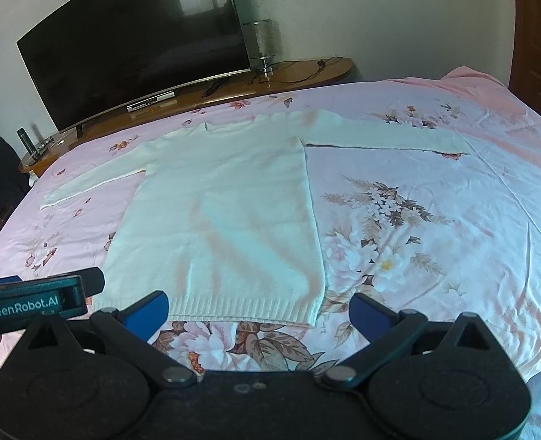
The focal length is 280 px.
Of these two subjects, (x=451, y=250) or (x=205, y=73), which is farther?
(x=205, y=73)

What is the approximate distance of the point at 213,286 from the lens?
36.6 centimetres

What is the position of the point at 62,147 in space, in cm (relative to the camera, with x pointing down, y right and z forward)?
(-42.2, -116.5, 122.1)

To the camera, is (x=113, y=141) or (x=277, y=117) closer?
(x=277, y=117)

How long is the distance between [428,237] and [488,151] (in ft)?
1.12

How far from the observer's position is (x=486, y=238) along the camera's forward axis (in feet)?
1.12

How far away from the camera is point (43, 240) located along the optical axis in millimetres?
508

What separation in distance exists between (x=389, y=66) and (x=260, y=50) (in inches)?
28.65

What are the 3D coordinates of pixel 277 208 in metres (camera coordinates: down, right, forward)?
(-0.019, 0.011, 0.453)

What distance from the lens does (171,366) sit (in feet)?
0.19

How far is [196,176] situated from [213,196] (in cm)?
8.7

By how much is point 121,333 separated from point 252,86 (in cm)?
122.8

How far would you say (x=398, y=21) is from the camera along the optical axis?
111.3 cm

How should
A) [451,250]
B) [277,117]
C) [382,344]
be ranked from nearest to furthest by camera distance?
[382,344] < [451,250] < [277,117]

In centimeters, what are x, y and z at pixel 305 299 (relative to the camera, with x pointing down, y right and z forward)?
(9.7, 4.3, 33.2)

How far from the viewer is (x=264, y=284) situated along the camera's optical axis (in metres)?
0.36

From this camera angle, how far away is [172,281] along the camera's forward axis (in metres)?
0.38

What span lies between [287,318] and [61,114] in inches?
65.28

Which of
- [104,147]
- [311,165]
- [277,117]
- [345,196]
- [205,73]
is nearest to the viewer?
[345,196]

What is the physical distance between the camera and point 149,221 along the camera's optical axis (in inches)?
19.00

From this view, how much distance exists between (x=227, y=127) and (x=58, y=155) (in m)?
1.17

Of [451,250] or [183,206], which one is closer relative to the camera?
[451,250]

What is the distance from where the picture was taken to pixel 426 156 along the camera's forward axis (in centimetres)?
49.8
